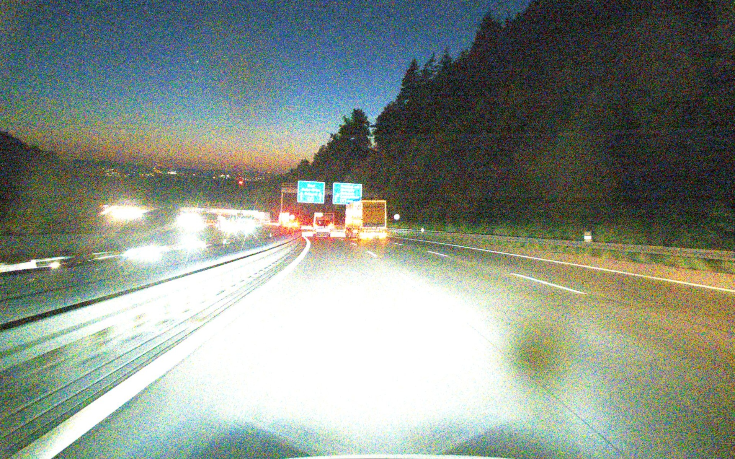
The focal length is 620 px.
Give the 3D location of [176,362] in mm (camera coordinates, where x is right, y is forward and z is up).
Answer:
(-2244, 7036, -1489)

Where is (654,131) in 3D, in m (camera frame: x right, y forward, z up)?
(13.93, 30.60, 4.47)

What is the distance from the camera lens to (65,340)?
19.1ft

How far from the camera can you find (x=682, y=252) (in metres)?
24.3

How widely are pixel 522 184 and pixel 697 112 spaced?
21.7 m

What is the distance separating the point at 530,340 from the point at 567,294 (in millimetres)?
6107

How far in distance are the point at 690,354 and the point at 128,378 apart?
21.4ft

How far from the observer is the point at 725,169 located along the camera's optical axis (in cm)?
2578

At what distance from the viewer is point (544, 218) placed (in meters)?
46.1

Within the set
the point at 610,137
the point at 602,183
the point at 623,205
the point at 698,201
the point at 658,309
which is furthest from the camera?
the point at 610,137

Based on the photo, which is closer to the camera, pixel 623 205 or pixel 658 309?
pixel 658 309

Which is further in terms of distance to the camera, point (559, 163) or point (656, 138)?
point (559, 163)

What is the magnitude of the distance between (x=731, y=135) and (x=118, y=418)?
26674mm

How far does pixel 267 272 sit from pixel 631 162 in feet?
76.3

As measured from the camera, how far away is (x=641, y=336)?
8.79 m

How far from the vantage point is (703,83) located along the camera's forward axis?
3548 cm

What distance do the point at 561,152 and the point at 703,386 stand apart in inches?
1547

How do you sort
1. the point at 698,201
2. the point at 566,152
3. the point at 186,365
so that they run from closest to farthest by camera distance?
1. the point at 186,365
2. the point at 698,201
3. the point at 566,152

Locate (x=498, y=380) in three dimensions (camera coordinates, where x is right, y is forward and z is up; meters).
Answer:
(1.27, 6.29, -1.50)

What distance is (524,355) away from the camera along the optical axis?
7.50 meters

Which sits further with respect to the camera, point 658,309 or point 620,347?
point 658,309

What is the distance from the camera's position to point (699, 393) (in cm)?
575

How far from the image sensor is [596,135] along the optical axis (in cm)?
3978
